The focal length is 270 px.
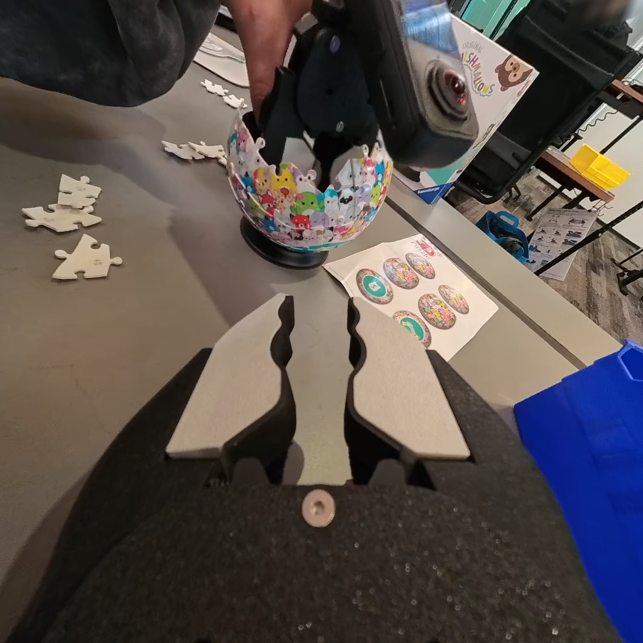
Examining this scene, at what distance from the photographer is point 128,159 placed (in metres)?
0.250

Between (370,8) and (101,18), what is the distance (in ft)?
0.567

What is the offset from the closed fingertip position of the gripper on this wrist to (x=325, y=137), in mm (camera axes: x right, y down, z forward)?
(3, -118, 46)

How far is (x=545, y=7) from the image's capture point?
3.304 ft

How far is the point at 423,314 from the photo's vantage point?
290mm

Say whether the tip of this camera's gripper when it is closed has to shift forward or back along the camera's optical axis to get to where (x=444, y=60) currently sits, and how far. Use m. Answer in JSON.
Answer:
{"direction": "back", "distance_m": 0.028}

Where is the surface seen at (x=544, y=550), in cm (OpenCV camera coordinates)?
(3.9, 4.1, 4.8)

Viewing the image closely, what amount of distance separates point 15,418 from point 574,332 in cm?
59.6

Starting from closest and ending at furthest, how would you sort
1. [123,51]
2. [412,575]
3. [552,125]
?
[412,575] → [123,51] → [552,125]

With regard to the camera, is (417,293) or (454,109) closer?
(454,109)

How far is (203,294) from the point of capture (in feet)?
0.658

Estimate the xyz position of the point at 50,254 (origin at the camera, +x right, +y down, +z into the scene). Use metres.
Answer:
(-0.174, -0.043, 0.173)

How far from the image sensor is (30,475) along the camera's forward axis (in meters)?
0.117

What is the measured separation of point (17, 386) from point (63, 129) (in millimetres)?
242

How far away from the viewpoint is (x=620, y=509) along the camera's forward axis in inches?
6.34

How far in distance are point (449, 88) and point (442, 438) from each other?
0.448ft

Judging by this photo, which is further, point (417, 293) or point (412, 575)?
point (417, 293)

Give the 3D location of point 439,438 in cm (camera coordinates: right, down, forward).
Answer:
(2.8, 2.8, 6.5)

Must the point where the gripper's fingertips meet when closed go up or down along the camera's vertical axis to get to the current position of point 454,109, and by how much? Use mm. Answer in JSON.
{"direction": "up", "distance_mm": 79}

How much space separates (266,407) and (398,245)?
1.068 ft

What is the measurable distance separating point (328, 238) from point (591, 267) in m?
4.264

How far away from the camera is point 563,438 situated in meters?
0.206

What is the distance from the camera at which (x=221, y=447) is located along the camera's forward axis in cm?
6.2

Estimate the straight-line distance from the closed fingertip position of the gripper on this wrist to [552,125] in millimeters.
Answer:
1752

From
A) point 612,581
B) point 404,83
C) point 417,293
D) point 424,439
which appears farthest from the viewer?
point 417,293

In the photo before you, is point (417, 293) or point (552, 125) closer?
point (417, 293)

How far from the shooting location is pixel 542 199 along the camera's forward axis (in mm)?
4045
